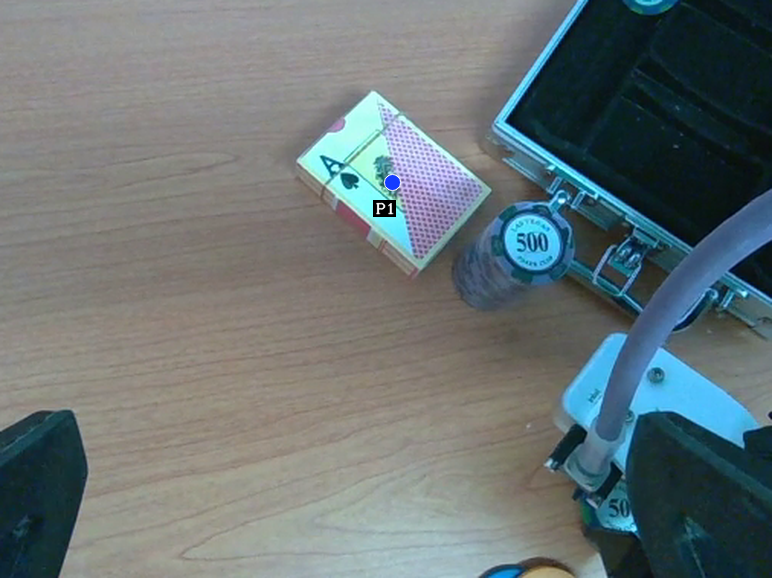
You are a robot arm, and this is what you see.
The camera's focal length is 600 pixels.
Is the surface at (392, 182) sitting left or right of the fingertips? Right.
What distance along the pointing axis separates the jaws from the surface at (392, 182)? ~0.239 m.
